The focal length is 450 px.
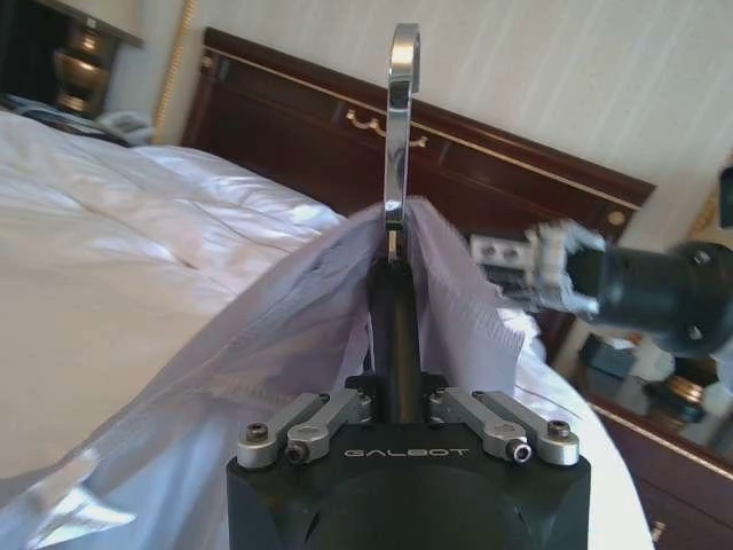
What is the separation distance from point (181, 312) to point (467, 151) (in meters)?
1.331

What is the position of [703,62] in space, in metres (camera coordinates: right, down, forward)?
(1.086, -0.706, 1.455)

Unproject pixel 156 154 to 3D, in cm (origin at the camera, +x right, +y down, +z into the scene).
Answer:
(-80.5, -47.6, 169.6)

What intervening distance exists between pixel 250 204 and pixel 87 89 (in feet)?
4.034

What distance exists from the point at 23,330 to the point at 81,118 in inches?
77.41

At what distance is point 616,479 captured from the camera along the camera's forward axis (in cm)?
68.3

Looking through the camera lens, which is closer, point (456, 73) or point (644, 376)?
point (644, 376)

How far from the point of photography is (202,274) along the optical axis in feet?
2.809

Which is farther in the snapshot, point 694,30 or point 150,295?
point 694,30

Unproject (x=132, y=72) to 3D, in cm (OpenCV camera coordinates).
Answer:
(-121.4, -106.3, 229.2)

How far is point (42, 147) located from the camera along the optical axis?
1.133m

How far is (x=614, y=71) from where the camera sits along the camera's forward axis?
5.073 ft

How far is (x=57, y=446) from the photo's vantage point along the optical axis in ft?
1.296

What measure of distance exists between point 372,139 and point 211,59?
0.875m

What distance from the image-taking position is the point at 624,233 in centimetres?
156.6

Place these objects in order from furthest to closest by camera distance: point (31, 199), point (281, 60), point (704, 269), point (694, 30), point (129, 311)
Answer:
point (281, 60) > point (694, 30) > point (31, 199) > point (129, 311) > point (704, 269)

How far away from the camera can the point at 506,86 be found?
5.494 feet

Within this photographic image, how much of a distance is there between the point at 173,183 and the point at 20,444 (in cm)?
102.3

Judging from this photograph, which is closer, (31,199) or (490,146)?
(31,199)

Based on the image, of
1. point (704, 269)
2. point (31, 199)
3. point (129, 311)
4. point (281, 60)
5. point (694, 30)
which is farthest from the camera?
point (281, 60)

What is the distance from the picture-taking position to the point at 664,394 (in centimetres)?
135.0

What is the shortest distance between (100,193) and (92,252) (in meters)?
0.344

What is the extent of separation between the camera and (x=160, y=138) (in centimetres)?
225.9
